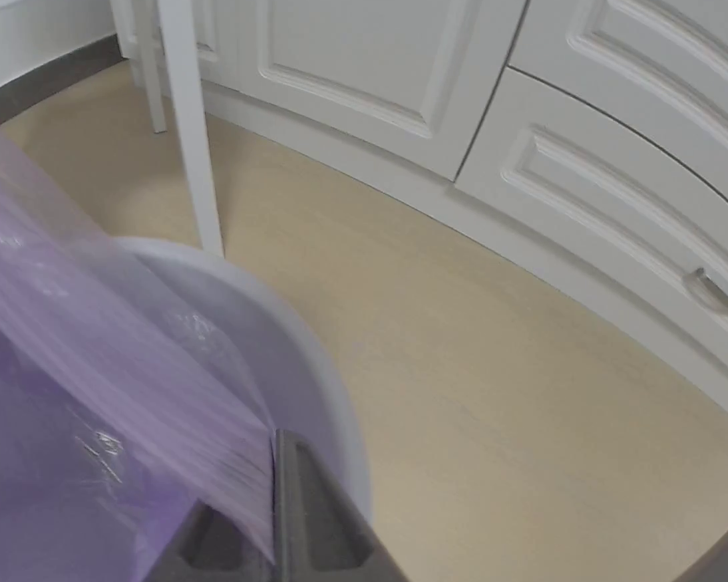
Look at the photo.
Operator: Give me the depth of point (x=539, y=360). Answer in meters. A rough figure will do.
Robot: 0.46
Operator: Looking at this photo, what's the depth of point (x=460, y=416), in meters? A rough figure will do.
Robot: 0.40
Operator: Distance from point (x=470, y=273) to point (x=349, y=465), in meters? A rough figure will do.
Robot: 0.44
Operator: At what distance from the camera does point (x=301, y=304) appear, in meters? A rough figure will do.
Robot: 0.43
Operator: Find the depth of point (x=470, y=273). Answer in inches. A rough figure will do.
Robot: 20
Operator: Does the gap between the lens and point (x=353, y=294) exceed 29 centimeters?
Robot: yes
